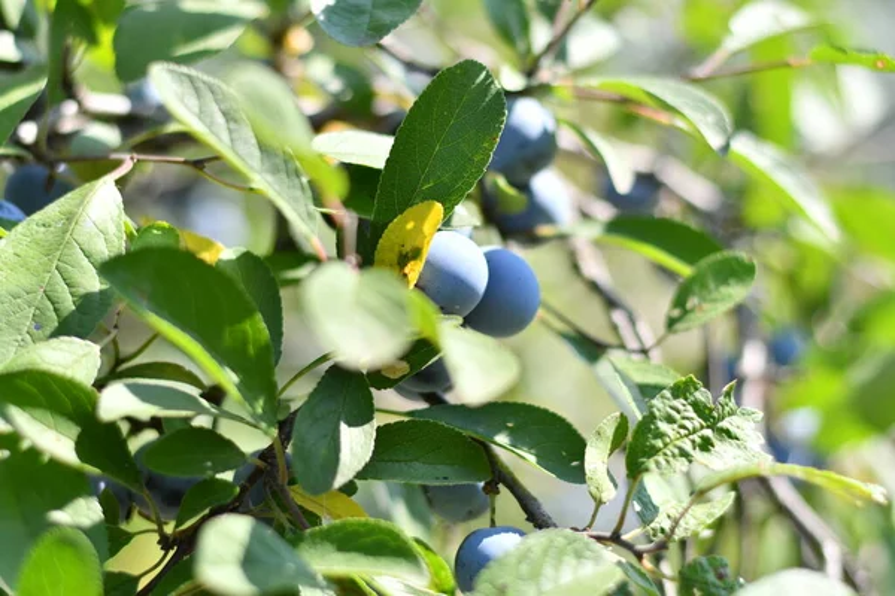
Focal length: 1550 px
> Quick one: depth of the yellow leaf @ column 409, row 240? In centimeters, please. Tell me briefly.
Around 24.1 centimetres.
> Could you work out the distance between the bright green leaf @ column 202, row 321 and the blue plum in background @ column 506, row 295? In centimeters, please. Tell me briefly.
approx 6.8 centimetres
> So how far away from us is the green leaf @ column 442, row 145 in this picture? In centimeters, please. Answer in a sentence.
It's about 25.0 centimetres away.
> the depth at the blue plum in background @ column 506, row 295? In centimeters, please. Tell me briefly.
Estimated at 27.3 centimetres.
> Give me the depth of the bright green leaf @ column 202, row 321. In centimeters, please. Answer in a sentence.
I'd say 22.3 centimetres.
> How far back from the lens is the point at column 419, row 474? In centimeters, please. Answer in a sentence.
It's about 24.0 centimetres away.
